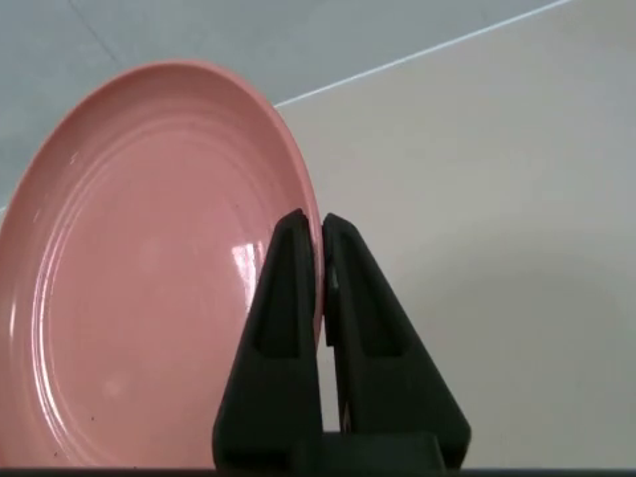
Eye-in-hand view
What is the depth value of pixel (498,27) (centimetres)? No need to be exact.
51
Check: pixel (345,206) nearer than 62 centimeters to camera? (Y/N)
Y.
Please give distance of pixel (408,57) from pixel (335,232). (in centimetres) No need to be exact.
51
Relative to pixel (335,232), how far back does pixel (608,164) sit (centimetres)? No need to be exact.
22
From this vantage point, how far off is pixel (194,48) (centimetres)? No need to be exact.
58
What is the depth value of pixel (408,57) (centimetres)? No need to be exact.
55
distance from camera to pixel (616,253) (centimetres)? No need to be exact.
28
